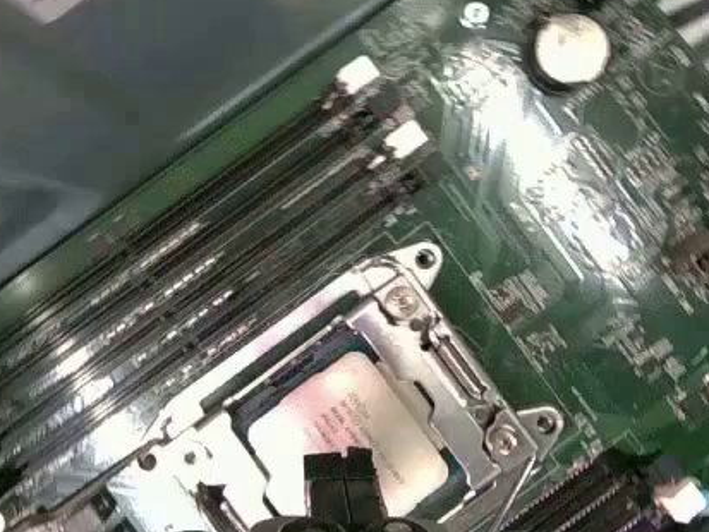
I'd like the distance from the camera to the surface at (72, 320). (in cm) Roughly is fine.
18 centimeters
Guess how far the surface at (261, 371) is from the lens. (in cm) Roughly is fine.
19 centimeters
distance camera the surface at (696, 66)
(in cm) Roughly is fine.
20 centimeters
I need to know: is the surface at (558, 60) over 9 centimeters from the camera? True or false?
true
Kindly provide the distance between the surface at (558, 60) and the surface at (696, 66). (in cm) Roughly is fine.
4 centimeters
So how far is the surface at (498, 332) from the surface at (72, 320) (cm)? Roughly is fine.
12 centimeters
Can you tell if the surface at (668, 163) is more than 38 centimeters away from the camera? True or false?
false
